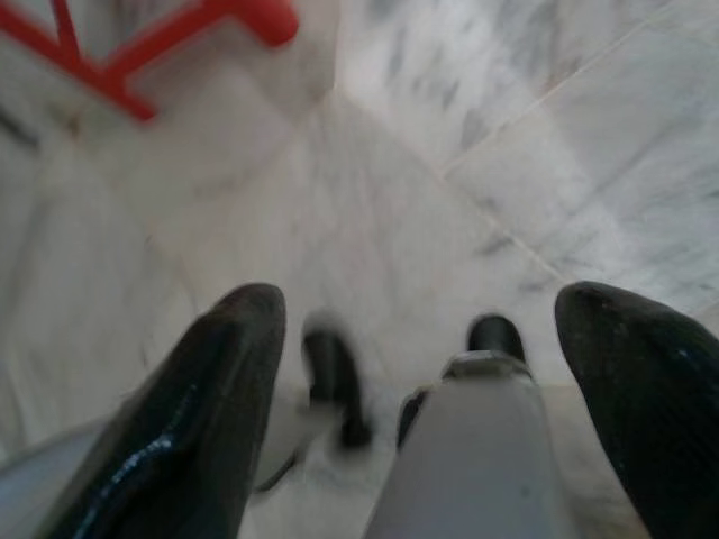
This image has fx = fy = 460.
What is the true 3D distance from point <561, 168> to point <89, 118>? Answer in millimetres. 851
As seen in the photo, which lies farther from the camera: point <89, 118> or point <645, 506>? point <89, 118>
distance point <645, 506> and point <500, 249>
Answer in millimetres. 562
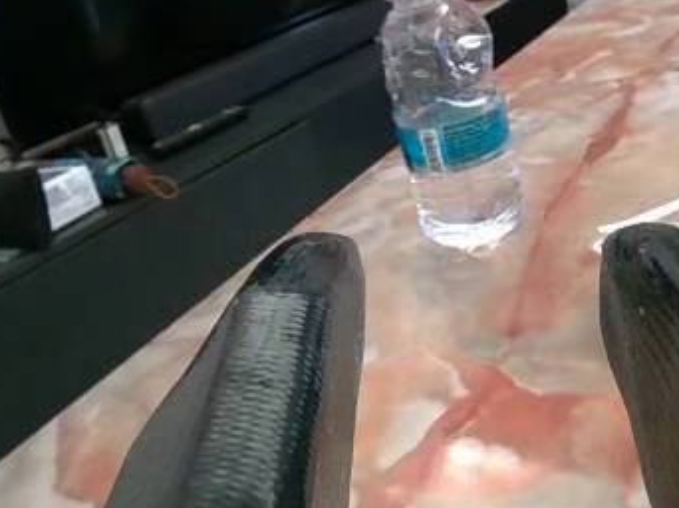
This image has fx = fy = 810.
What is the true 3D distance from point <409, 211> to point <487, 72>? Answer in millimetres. 106
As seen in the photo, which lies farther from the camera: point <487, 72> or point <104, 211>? point <104, 211>
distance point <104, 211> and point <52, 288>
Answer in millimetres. 124
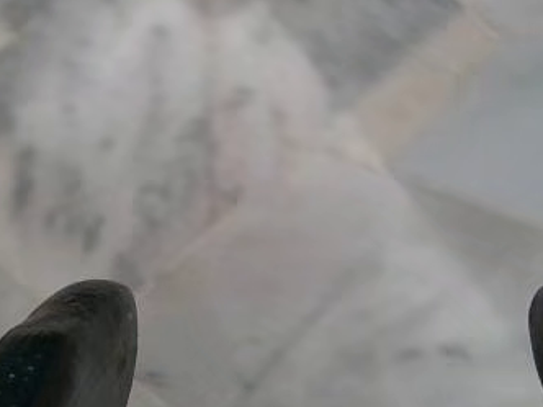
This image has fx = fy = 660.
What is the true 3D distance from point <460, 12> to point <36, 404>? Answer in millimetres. 712
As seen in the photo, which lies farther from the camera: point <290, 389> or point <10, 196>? point <10, 196>
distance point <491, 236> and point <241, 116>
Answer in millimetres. 282
